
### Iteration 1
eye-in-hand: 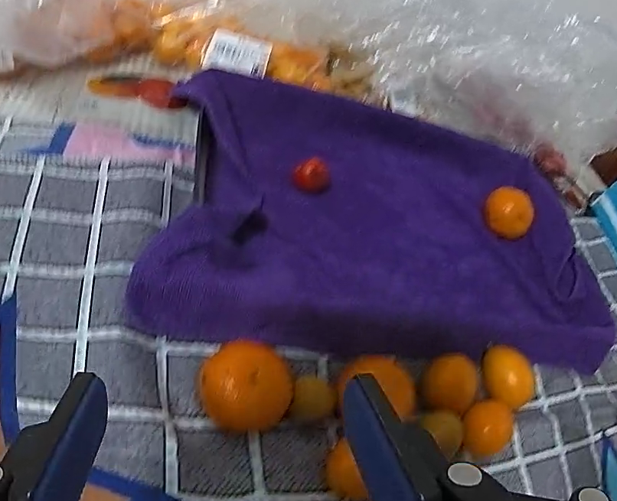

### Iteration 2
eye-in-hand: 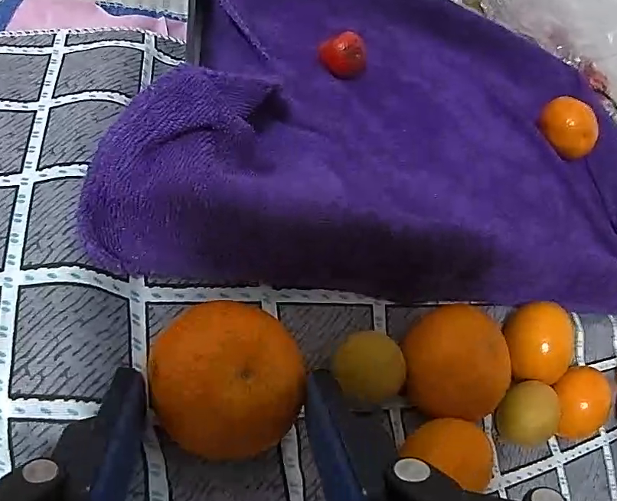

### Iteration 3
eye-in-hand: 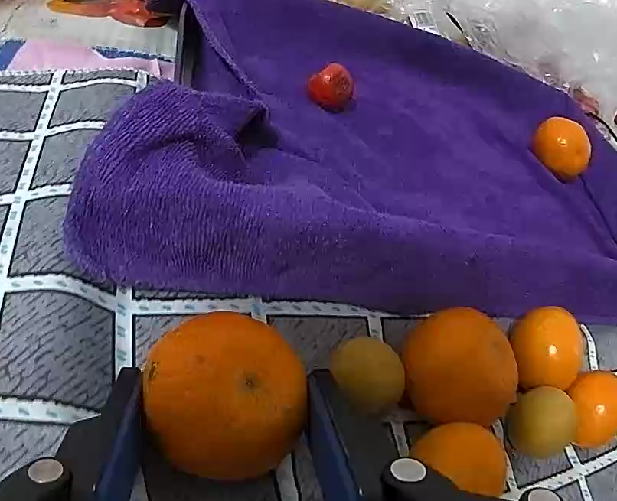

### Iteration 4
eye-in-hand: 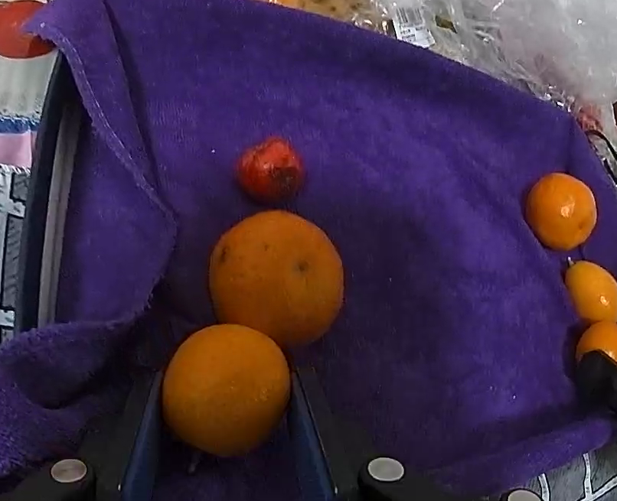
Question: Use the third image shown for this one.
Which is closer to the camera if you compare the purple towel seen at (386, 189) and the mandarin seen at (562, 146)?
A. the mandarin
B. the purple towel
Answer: B

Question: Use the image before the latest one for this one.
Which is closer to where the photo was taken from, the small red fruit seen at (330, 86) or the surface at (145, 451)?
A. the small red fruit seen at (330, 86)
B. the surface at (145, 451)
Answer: B

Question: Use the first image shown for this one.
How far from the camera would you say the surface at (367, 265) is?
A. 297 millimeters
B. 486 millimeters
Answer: A

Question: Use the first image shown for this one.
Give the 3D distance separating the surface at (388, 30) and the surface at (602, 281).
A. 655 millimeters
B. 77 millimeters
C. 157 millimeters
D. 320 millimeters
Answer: D

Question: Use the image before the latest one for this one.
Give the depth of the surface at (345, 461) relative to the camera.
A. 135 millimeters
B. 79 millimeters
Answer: B

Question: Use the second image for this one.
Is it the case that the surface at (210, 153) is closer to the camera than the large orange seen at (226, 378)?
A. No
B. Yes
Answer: A

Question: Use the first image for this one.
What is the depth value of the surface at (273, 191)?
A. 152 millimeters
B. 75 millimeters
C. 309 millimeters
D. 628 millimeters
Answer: C

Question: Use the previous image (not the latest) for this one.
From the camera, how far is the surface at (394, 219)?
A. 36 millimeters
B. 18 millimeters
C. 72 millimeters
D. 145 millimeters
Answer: D

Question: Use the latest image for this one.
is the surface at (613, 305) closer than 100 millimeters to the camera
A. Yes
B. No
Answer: B

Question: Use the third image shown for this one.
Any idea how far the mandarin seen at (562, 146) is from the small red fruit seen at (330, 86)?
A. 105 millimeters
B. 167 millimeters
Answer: B

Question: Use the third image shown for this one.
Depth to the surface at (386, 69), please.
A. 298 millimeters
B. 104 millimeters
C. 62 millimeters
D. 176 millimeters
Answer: A

